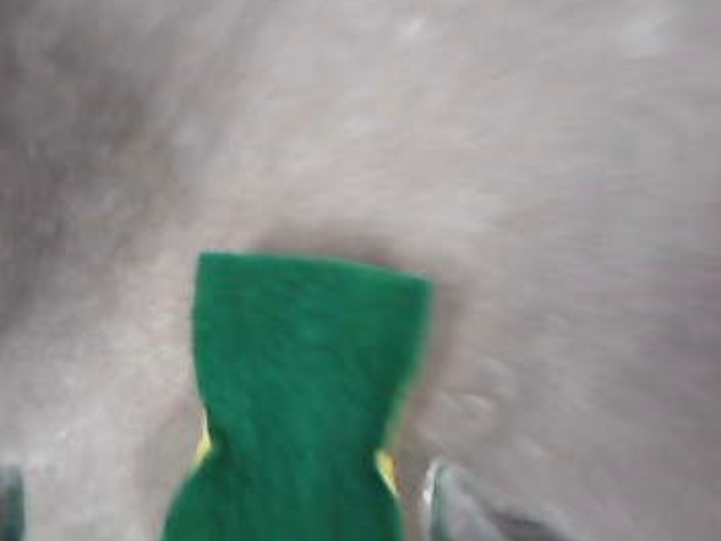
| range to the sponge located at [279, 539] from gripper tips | 0.114 m |
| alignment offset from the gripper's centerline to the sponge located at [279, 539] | right 0.013 m and down 0.071 m |
